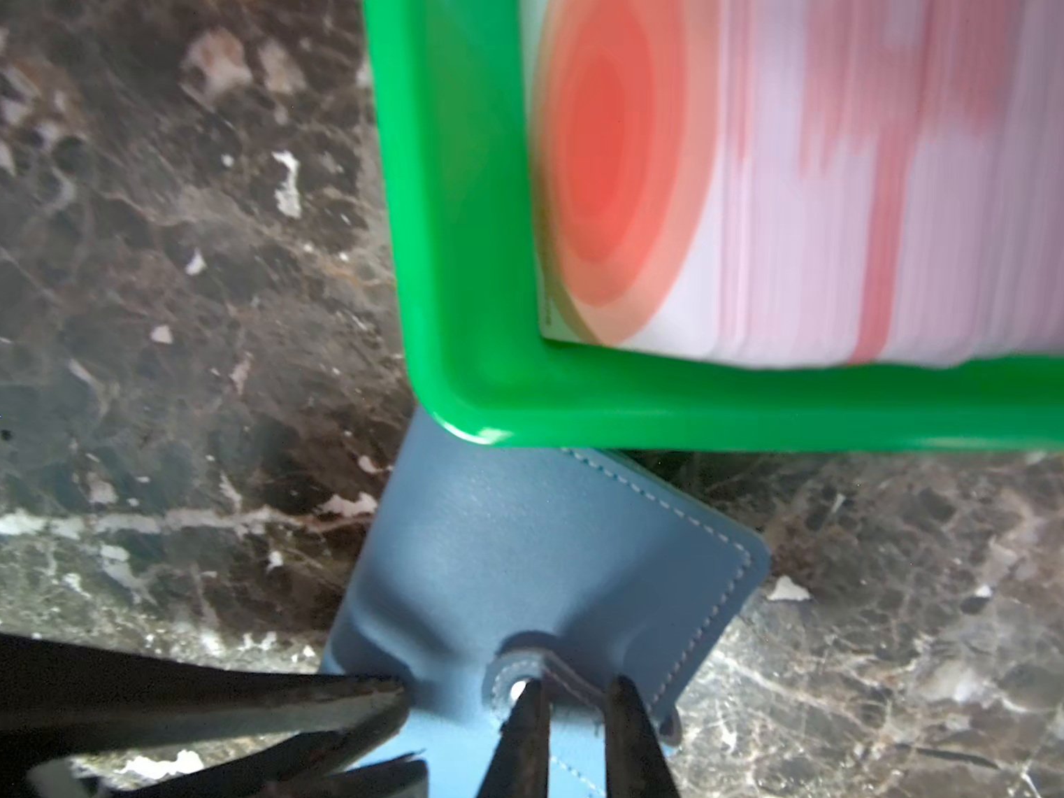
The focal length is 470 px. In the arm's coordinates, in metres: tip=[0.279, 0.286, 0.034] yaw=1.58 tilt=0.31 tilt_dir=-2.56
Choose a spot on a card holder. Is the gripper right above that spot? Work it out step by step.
Card holder: at (540, 552)
Going straight down, the gripper lands at: (576, 695)
Gap right in the image ≈ -0.008 m
Gap up in the image ≈ 0.027 m
Image right, in the arm's axes = (cos(yaw), sin(yaw)) = (cos(1.58), sin(1.58)) = (-0.009, 1.000)
Image up, in the arm's axes = (-sin(yaw), cos(yaw)) = (-1.000, -0.009)
Move = gap right * image right + gap up * image up = -0.008 * (-0.009, 1.000) + 0.027 * (-1.000, -0.009) = (-0.027, -0.008) m
New position = tip + move = (0.279, 0.286) + (-0.027, -0.008) = (0.252, 0.278) m
Length of the move = sqrt((-0.027)^2 + (-0.008)^2) = 0.028 m
Lined up (within 0.02 m)? 0.028 >= 0.02, so no
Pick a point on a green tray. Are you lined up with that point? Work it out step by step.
Green tray: at (459, 219)
Going straight down, the gripper lands at: (576, 695)
Gap right in the image ≈ -0.015 m
Gap up in the image ≈ 0.083 m
Image right, in the arm's axes = (cos(yaw), sin(yaw)) = (cos(1.58), sin(1.58)) = (-0.009, 1.000)
Image up, in the arm's axes = (-sin(yaw), cos(yaw)) = (-1.000, -0.009)
Move = gap right * image right + gap up * image up = -0.015 * (-0.009, 1.000) + 0.083 * (-1.000, -0.009) = (-0.083, -0.016) m
New position = tip + move = (0.279, 0.286) + (-0.083, -0.016) = (0.196, 0.270) m
Length of the move = sqrt((-0.083)^2 + (-0.016)^2) = 0.085 m
Lined up (within 0.02 m)? 0.085 >= 0.02, so no
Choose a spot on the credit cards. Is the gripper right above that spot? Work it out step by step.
Credit cards: at (853, 181)
Going straight down, the gripper lands at: (576, 695)
Gap right in the image ≈ 0.032 m
Gap up in the image ≈ 0.083 m
Image right, in the arm's axes = (cos(yaw), sin(yaw)) = (cos(1.58), sin(1.58)) = (-0.009, 1.000)
Image up, in the arm's axes = (-sin(yaw), cos(yaw)) = (-1.000, -0.009)
Move = gap right * image right + gap up * image up = 0.032 * (-0.009, 1.000) + 0.083 * (-1.000, -0.009) = (-0.083, 0.031) m
New position = tip + move = (0.279, 0.286) + (-0.083, 0.031) = (0.196, 0.317) m
Length of the move = sqrt((-0.083)^2 + 0.031^2) = 0.089 m
Lined up (within 0.02 m)? 0.089 >= 0.02, so no
